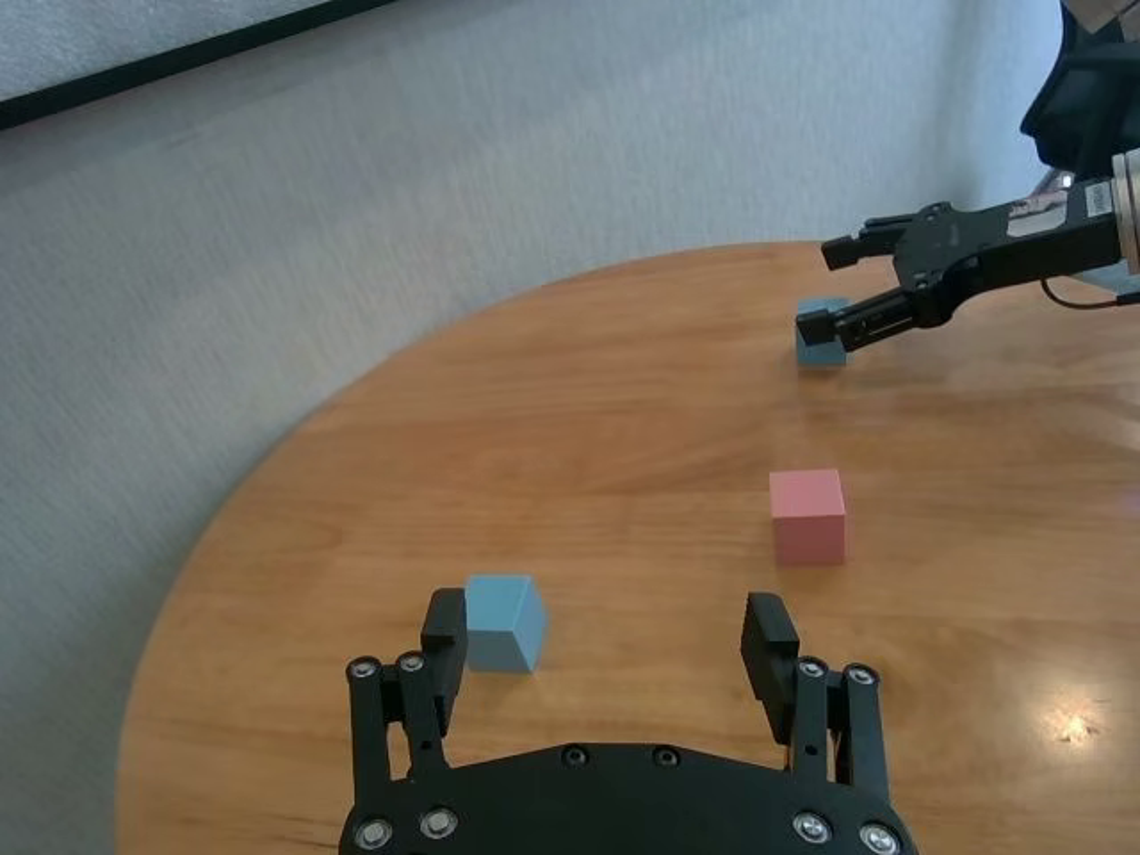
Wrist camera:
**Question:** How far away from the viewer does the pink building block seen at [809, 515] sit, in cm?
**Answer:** About 29.7 cm.

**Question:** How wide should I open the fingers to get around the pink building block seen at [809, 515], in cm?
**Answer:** About 3.0 cm.

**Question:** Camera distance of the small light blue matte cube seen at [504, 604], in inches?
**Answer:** About 11.7 in.

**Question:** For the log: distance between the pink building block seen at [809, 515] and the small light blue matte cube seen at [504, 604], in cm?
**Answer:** About 13.5 cm.

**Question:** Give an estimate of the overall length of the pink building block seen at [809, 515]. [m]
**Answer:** About 0.042 m.

